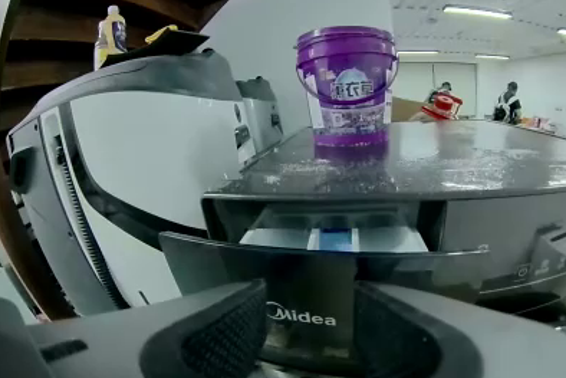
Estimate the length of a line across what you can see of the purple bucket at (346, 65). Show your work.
True size ≈ 13.2 cm
Edge pixels: (305, 86), (390, 86)
Apparent size = 390 - 305 = 85 px
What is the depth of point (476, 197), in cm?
13.5
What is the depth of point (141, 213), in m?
0.358
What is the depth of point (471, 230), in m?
0.141
